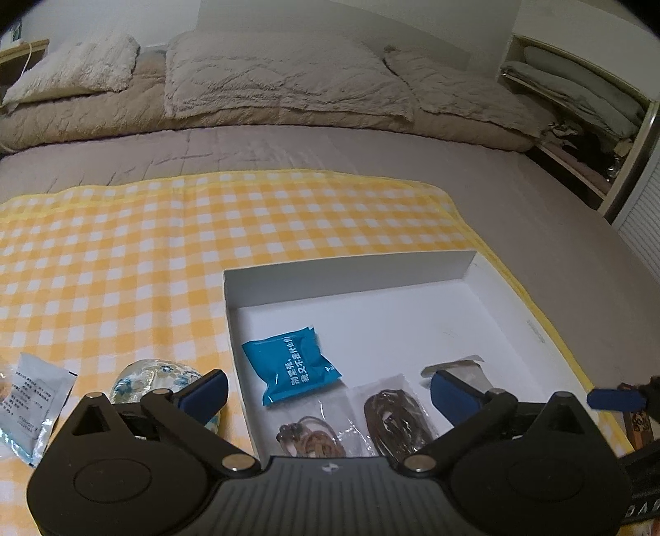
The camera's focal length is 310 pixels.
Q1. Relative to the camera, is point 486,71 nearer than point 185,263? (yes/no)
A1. no

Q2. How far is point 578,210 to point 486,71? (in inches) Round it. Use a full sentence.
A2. Point 578,210 and point 486,71 sit about 34 inches from each other.

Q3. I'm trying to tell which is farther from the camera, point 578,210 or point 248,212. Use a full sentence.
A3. When point 578,210 and point 248,212 are compared by camera distance, the farther is point 578,210.

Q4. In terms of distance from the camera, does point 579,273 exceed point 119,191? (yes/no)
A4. yes

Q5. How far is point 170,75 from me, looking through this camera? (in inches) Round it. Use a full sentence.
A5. Point 170,75 appears at a camera distance of 21 inches.

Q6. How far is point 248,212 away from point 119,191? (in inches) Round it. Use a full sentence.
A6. Going straight from point 248,212 to point 119,191 covers 9 inches.

